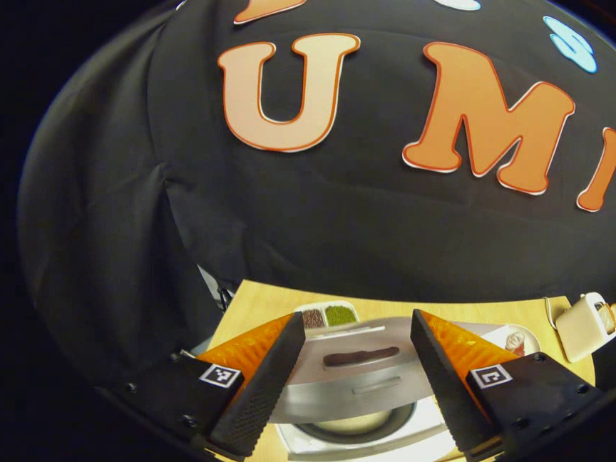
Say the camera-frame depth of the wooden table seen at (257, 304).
57.6 centimeters

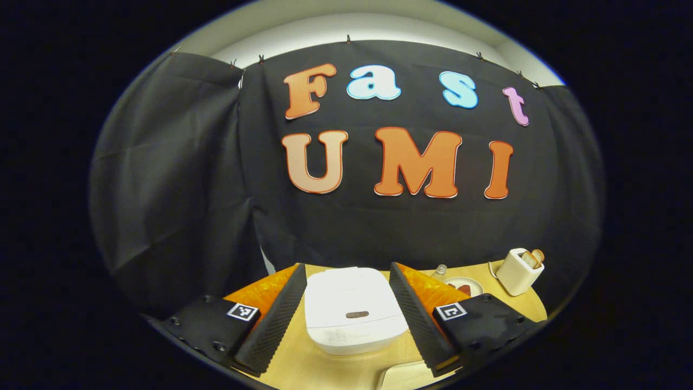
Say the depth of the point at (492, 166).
55.9 centimeters

